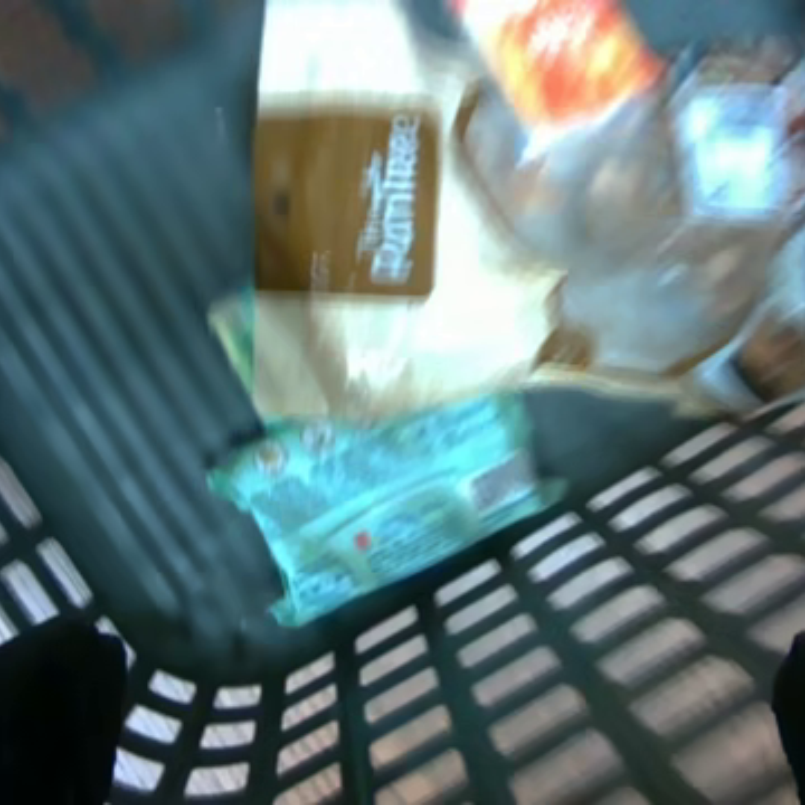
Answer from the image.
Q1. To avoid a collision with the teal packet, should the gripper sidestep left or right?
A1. right

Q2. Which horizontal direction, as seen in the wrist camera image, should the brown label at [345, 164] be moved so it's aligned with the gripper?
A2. right

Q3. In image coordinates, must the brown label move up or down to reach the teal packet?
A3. down

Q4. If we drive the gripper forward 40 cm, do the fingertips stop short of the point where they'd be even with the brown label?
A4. no

